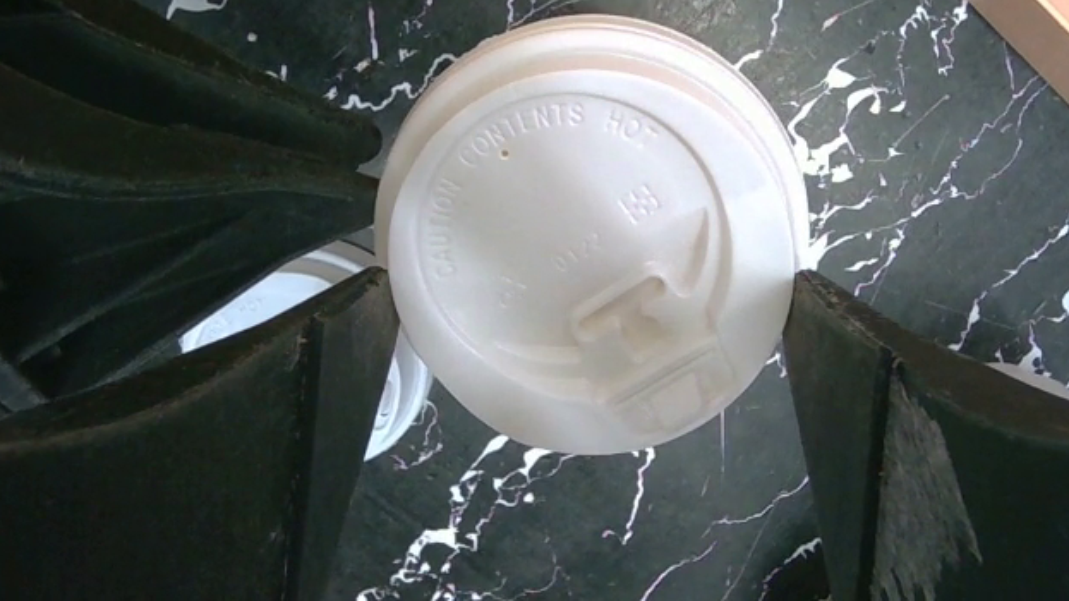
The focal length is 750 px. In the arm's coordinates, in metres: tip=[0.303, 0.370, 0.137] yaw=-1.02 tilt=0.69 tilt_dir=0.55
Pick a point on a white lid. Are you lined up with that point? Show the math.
White lid: at (594, 215)
Where the gripper would land if lowered straight down: (585, 284)
Gap right in the picture ≈ 0.002 m
Gap up in the picture ≈ 0.015 m
Picture right, in the arm's axes = (cos(yaw), sin(yaw)) = (cos(-1.02), sin(-1.02)) = (0.523, -0.852)
Picture up, in the arm's axes = (-sin(yaw), cos(yaw)) = (0.852, 0.523)
Move = gap right * picture right + gap up * picture up = 0.002 * (0.523, -0.852) + 0.015 * (0.852, 0.523) = (0.014, 0.006) m
New position = tip + move = (0.303, 0.370) + (0.014, 0.006) = (0.317, 0.376) m
Distance to move = sqrt(0.014^2 + 0.006^2) = 0.015 m
Lined up (within 0.02 m)? 0.015 < 0.02, so yes
